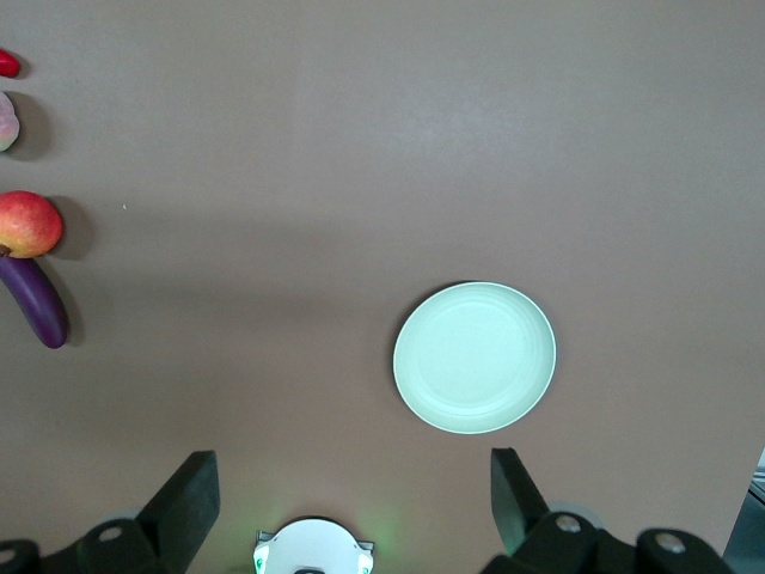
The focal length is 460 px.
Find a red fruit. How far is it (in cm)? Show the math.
Pixel: (30, 220)
Opposite edges: (31, 193), (31, 256)
Apparent span = 256 - 193 = 63 px
Real span ~ 7.6 cm
Distance = focal length * real span / apparent span = 460 * 7.6 / 63 = 55.5 cm
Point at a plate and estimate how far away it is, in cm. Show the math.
Pixel: (473, 353)
Opposite edges: (393, 358), (555, 358)
Apparent span = 555 - 393 = 162 px
Real span ~ 22.4 cm
Distance = focal length * real span / apparent span = 460 * 22.4 / 162 = 63.6 cm
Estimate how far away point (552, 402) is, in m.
0.678
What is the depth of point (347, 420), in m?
0.677
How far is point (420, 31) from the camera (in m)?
0.545
